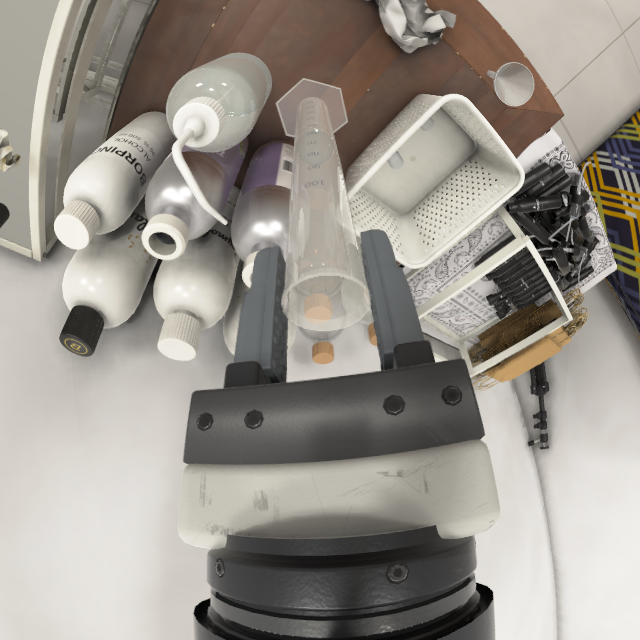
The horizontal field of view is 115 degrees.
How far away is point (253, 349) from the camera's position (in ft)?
0.306

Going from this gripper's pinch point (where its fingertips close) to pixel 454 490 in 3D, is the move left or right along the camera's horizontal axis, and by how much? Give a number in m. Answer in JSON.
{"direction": "right", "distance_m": 0.025}

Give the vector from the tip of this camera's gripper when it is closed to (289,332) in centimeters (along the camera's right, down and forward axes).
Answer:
(-3.2, 4.0, 19.6)

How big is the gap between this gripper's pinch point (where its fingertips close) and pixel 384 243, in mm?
27

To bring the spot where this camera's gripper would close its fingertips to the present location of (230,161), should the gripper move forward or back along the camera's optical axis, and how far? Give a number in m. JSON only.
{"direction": "forward", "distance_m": 0.124}

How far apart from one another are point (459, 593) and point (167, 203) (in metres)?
0.252

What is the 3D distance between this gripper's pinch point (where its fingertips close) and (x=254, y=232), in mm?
125

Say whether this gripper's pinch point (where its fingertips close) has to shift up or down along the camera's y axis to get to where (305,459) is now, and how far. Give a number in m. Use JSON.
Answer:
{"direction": "down", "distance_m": 0.056}

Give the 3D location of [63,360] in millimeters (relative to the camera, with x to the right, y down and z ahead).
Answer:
(-262, 41, 248)

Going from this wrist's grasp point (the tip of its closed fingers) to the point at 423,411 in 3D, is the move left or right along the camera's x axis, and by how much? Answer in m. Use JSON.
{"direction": "right", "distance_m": 0.021}

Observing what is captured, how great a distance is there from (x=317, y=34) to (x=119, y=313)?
0.335 meters

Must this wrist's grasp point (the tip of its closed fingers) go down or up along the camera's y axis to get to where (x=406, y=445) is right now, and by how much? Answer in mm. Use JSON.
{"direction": "down", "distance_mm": 53}

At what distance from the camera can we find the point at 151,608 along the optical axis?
0.560 feet

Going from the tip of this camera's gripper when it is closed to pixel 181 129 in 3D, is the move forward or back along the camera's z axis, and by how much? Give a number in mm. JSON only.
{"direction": "forward", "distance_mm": 41}

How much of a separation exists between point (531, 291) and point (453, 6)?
1.637 feet

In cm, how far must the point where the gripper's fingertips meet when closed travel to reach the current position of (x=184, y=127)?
12.9

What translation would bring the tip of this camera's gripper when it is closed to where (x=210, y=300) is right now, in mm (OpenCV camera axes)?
(-99, 10, 145)

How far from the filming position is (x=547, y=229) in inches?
15.98

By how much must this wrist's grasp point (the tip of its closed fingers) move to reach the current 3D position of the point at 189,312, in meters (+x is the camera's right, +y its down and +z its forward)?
(-0.118, 0.020, 0.140)

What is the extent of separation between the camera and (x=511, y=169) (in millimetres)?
276
